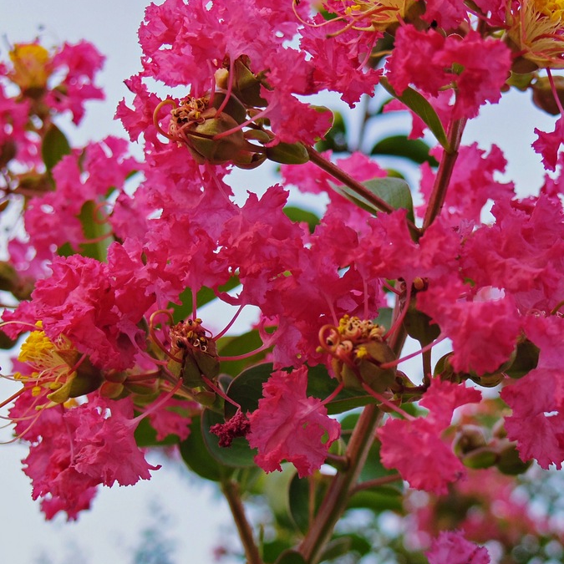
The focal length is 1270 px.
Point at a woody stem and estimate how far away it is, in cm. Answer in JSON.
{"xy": [346, 476], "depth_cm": 21.4}
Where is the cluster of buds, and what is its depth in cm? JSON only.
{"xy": [229, 122], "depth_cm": 18.6}
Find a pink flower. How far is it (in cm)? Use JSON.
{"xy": [556, 391], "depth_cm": 17.4}
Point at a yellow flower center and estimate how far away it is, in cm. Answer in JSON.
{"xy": [545, 23], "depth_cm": 18.8}
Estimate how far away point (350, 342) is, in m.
0.17
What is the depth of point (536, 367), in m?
0.18
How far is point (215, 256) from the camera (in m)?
0.19
